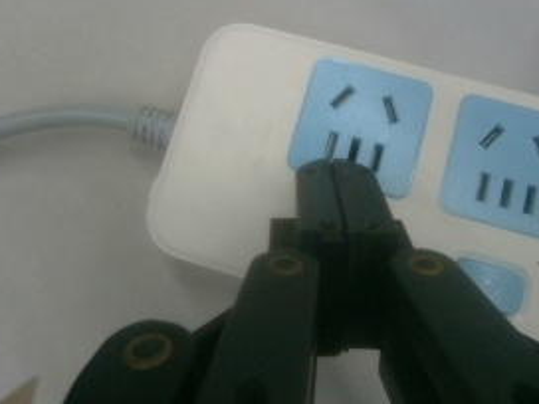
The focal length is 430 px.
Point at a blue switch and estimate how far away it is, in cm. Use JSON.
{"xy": [498, 280], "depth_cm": 11.0}
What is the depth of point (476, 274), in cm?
11.0
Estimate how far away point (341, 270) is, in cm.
7.7
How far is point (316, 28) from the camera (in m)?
0.156
